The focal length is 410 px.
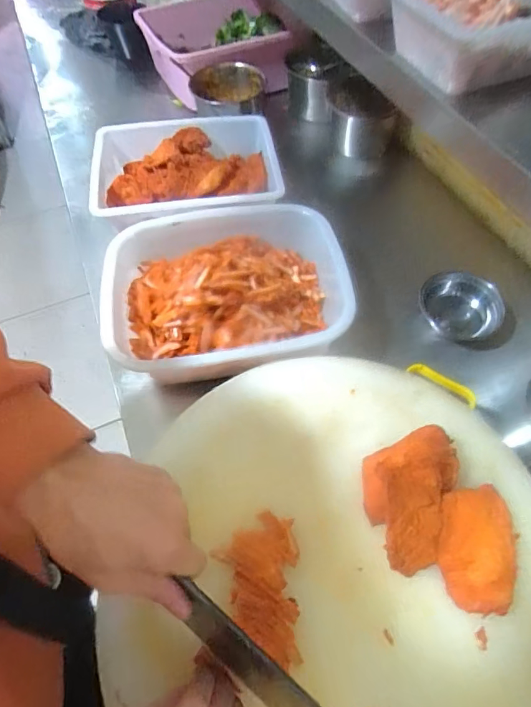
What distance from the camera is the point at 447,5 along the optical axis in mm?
384

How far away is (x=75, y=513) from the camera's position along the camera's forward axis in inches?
10.25

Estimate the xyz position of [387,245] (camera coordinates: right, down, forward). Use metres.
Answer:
(0.322, -0.284, 1.054)

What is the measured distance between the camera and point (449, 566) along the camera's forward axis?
0.355 metres

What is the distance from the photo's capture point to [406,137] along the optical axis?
0.823 metres

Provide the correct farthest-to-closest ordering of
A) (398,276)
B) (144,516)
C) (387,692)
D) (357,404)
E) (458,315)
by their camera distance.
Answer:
1. (398,276)
2. (458,315)
3. (357,404)
4. (387,692)
5. (144,516)

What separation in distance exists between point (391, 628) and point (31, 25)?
74.19 inches

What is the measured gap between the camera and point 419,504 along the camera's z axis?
36.1 cm

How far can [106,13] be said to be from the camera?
1.072 meters

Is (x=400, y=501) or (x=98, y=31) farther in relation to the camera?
(x=98, y=31)

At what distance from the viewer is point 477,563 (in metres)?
0.349

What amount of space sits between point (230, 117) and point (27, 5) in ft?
3.647

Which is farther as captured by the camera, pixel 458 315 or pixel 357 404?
pixel 458 315

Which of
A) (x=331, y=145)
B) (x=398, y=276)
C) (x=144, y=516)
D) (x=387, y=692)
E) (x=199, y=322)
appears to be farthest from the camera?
(x=398, y=276)

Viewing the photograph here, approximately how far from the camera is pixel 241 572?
362 millimetres

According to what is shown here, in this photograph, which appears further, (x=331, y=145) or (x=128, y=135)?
(x=331, y=145)

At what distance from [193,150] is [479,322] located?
61.5 cm

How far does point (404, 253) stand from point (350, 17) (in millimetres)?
655

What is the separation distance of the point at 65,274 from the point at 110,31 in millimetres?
1135

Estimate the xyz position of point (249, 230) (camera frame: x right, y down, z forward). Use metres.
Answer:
(-0.025, -0.206, 0.687)

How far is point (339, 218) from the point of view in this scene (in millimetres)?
1018

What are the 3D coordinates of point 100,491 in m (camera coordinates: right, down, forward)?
(-0.106, 0.089, 0.275)

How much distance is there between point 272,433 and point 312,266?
0.331 m
